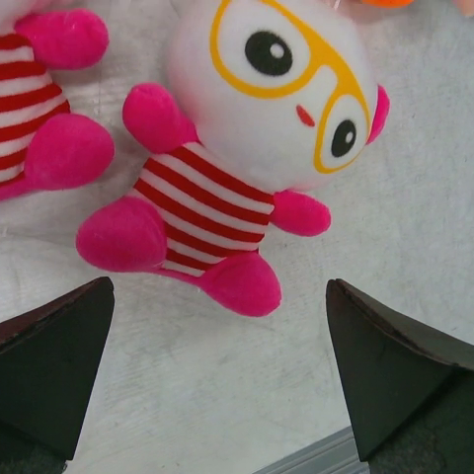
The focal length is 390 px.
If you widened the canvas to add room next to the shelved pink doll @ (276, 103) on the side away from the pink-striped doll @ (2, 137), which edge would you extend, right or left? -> right
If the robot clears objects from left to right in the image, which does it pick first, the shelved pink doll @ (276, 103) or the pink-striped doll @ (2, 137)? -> the pink-striped doll
